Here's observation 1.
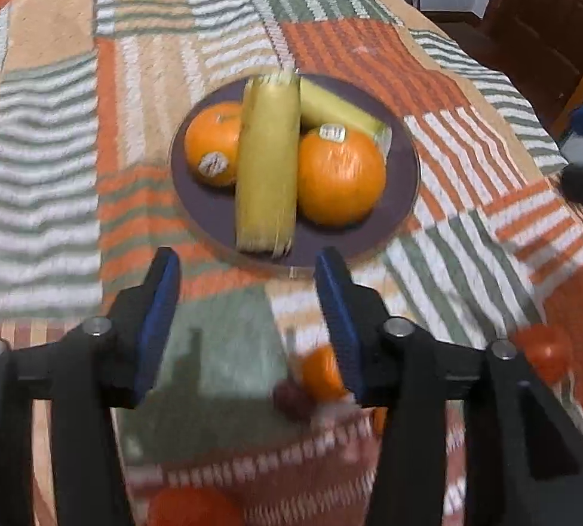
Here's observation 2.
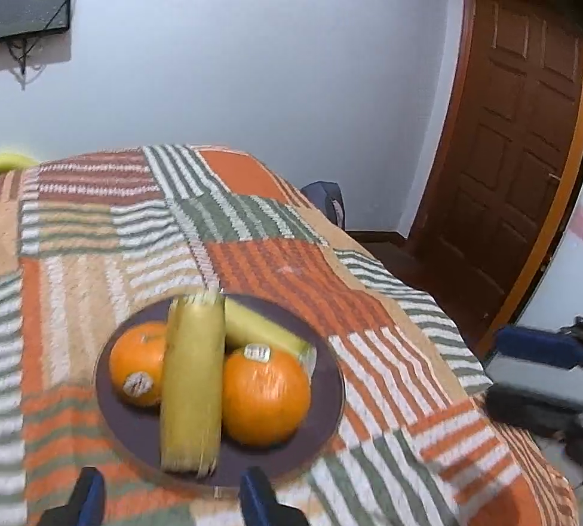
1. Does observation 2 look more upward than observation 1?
Yes
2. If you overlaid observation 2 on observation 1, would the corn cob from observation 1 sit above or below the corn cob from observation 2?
Above
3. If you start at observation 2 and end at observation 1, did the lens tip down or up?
Down
